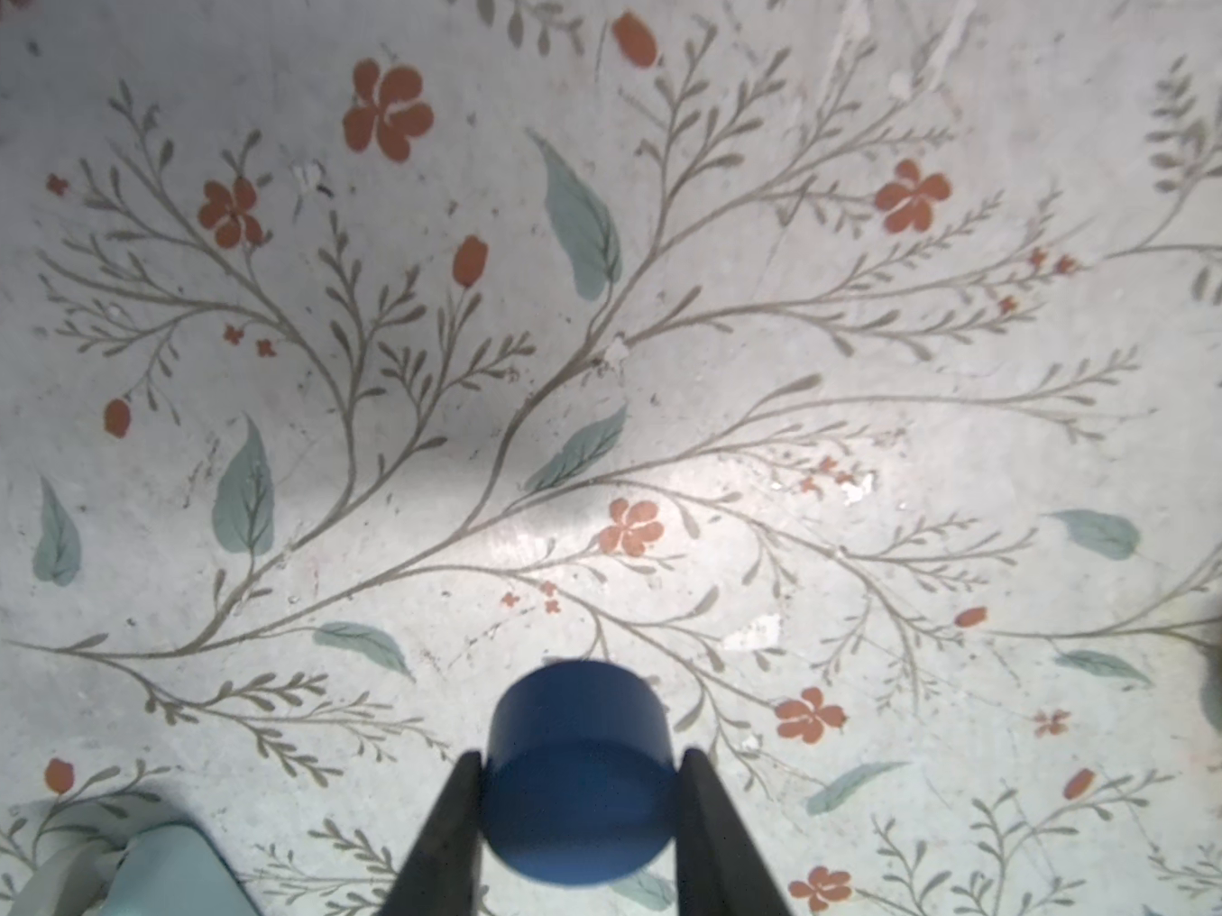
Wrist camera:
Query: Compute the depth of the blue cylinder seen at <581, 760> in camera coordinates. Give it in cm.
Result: ~8.6 cm
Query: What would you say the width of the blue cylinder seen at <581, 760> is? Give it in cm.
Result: ~2.8 cm
